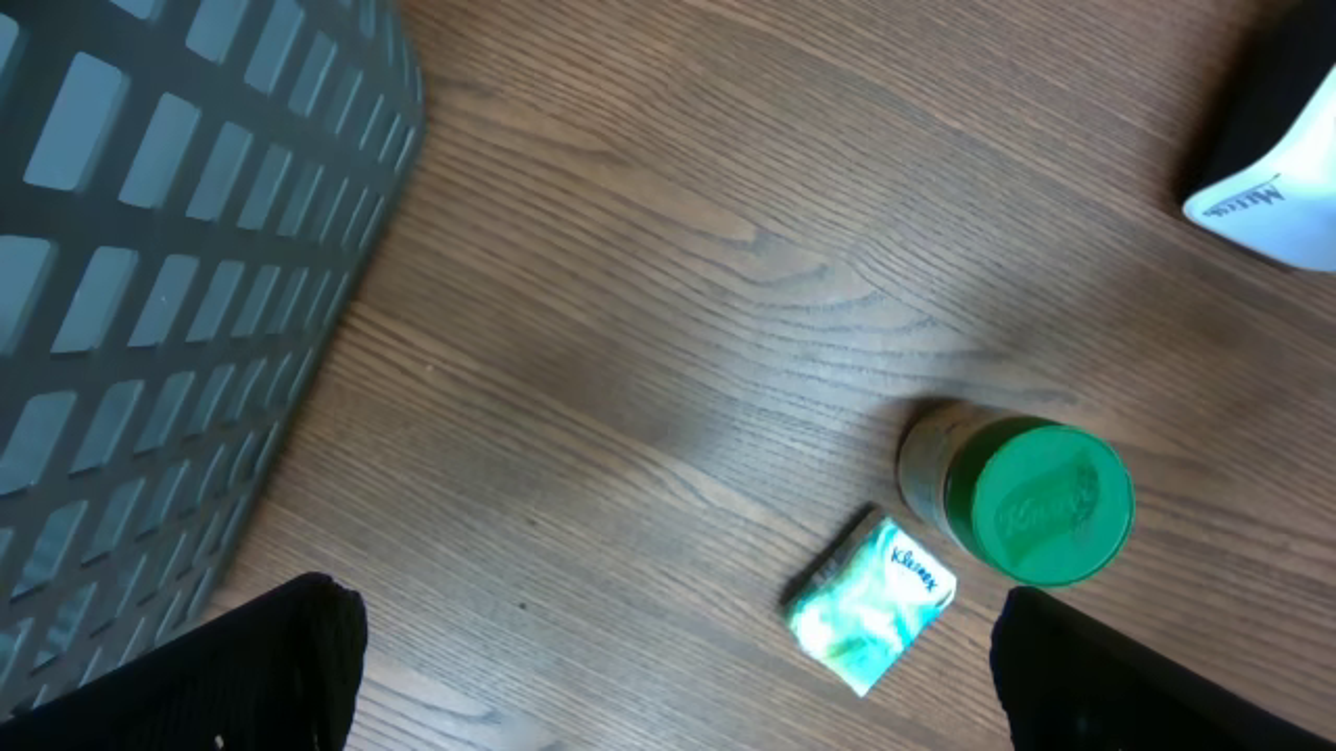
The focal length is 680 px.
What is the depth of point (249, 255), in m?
0.205
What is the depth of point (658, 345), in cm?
34.1
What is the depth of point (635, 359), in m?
0.341
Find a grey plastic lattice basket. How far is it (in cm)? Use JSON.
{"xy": [211, 117], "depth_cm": 16.1}
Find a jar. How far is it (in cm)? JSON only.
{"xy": [1013, 480], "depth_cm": 26.3}
